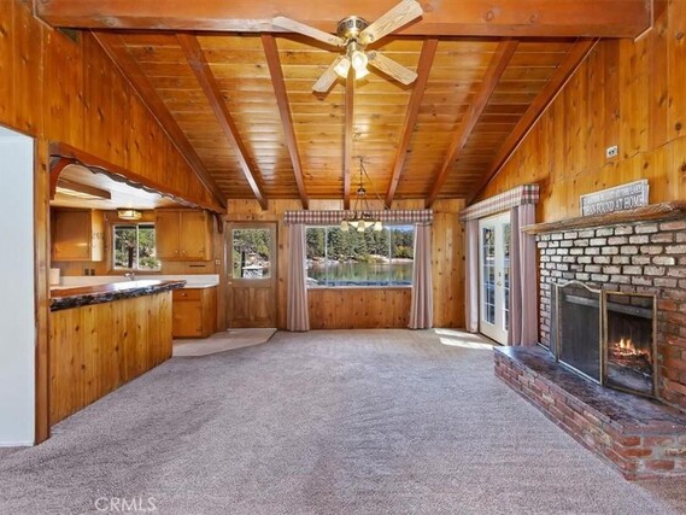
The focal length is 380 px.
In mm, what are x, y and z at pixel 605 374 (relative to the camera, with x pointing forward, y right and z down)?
(2787, 1939, 862)

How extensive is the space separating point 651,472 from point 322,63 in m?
4.09

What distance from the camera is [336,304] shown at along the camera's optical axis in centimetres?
691

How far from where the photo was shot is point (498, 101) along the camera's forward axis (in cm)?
434

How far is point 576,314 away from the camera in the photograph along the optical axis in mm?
3312

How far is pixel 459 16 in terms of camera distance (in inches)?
111

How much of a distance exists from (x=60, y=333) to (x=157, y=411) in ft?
3.23

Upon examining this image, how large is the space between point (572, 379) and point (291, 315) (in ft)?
14.9

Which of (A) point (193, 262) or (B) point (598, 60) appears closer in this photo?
(B) point (598, 60)

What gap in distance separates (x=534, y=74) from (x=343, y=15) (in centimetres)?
228

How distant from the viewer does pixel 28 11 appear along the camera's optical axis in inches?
107

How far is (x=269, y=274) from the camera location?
6935 mm

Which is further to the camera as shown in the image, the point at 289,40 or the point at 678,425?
the point at 289,40

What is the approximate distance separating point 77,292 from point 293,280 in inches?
139

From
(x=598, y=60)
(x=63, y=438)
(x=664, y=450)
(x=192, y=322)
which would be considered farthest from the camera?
(x=192, y=322)

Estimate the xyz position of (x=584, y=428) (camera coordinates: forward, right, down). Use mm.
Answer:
(2524, 1609, 1142)

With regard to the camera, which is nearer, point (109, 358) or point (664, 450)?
point (664, 450)

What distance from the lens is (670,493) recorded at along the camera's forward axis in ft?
6.67

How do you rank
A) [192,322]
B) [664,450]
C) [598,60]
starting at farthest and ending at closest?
[192,322] → [598,60] → [664,450]

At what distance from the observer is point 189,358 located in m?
4.92

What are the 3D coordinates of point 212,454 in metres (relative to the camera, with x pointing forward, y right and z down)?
(2.51, -0.84, 1.28)

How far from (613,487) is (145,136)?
16.7 feet

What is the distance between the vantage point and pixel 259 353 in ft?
16.8
